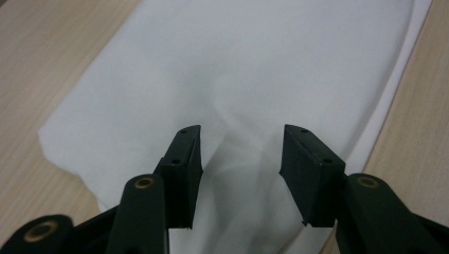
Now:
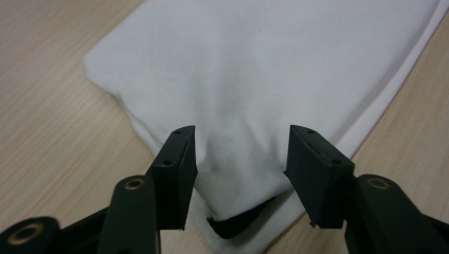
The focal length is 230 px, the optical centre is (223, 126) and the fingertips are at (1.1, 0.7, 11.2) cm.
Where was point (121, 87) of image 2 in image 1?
[80, 164]
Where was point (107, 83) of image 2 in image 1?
[65, 161]
